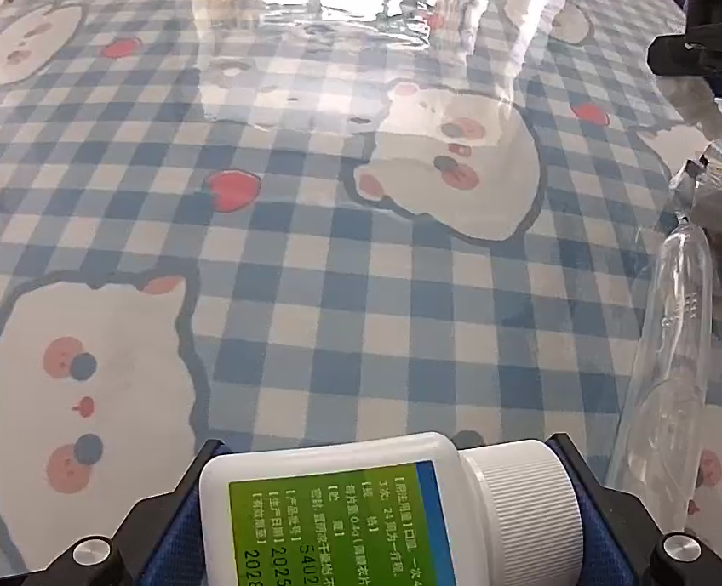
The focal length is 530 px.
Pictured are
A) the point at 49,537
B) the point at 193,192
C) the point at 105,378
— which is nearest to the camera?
the point at 49,537

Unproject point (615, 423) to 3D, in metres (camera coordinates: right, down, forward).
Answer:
(0.084, 0.043, 0.155)

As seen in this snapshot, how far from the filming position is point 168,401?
0.146m

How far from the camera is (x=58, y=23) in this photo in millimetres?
274

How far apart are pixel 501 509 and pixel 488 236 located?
0.129m

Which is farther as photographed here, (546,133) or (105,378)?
(546,133)

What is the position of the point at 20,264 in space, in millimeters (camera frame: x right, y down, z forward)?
(-129, -12, 168)

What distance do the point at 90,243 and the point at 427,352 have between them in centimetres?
12.8

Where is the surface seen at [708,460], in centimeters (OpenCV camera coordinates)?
(12.3, 5.8, 14.9)

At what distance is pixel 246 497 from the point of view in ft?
0.267

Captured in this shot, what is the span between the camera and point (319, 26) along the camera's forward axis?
0.276 meters

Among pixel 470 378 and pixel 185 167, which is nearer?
pixel 470 378

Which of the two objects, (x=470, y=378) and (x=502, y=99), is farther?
(x=502, y=99)

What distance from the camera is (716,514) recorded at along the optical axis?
5.42 inches

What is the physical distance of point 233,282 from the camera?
172 millimetres

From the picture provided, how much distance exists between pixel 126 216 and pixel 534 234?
0.158 m

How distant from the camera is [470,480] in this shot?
87 millimetres

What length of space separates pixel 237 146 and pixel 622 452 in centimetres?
18.8

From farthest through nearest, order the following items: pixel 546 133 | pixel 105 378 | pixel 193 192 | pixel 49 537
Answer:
pixel 546 133, pixel 193 192, pixel 105 378, pixel 49 537

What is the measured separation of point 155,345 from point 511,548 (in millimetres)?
121

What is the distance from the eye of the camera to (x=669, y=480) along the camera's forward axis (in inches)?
5.29

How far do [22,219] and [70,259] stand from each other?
0.037 metres

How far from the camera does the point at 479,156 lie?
8.71 inches
